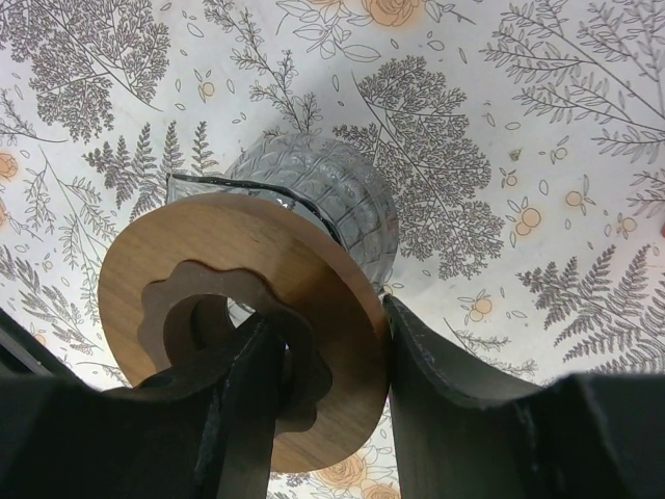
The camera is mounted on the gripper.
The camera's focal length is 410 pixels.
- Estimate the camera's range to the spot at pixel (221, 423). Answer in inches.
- 2.5 inches, roughly.
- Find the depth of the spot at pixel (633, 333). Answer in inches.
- 9.5 inches from the camera.
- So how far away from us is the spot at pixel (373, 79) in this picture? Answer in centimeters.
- That's 22.5 centimeters.
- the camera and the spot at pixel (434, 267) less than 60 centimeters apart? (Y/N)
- Y.
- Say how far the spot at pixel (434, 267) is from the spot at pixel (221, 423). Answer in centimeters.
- About 20.2 centimeters, straight-line.
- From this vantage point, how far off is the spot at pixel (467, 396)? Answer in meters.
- That's 0.063 meters.
